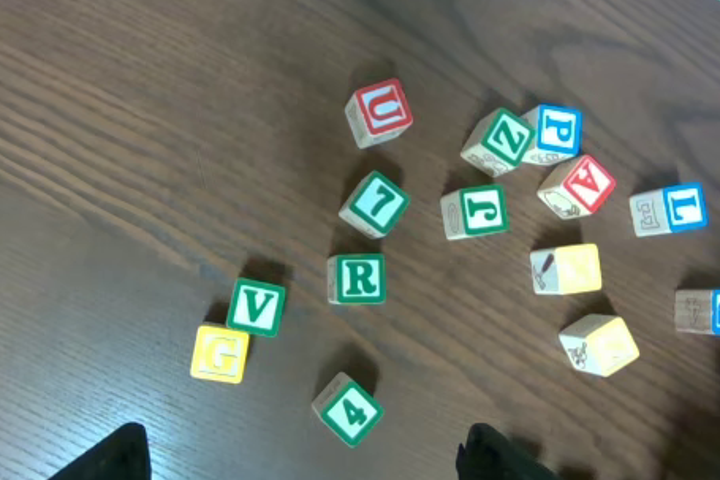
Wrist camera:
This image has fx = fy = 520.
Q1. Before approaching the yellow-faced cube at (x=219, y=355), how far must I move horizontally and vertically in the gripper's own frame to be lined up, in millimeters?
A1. 47 mm to the left, then 104 mm down

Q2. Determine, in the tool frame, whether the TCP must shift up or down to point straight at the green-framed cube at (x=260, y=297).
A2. down

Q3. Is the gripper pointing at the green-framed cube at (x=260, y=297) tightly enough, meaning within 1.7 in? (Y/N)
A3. N

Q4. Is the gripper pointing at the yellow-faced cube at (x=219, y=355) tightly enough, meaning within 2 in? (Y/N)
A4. N

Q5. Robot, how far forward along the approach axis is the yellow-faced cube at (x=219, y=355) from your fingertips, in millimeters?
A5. 177 mm

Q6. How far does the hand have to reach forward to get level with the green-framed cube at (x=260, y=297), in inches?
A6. 7.7 in

